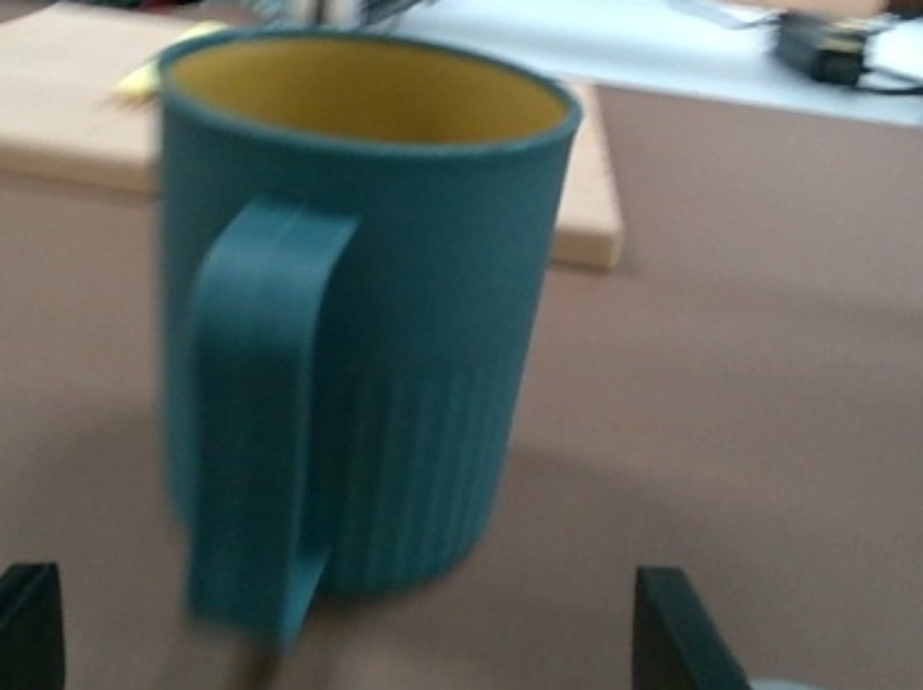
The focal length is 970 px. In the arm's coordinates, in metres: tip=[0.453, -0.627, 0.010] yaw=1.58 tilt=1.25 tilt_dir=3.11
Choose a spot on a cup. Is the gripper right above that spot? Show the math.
Cup: pixel (363, 183)
Where the gripper would land: (339, 688)
Gap right in the image ≈ -0.005 m, after correcting for the viewing angle (in raw pixels, the point is right of the landing spot)
Gap up in the image ≈ 0.011 m
Image right, in the arm's axes = (cos(yaw), sin(yaw)) = (cos(1.58), sin(1.58)) = (-0.009, 1.000)
Image up, in the arm's axes = (-sin(yaw), cos(yaw)) = (-1.000, -0.009)
Move = gap right · image right + gap up · image up = -0.005 · (-0.009, 1.000) + 0.011 · (-1.000, -0.009) = (-0.011, -0.005) m
Goal = tip + move = (0.453, -0.627) + (-0.011, -0.005) = (0.442, -0.632) m
Length of the move = √((-0.011)² + (-0.005)²) = 0.012 m
Lined up (within 0.02 m)? 0.012 < 0.02, so yes
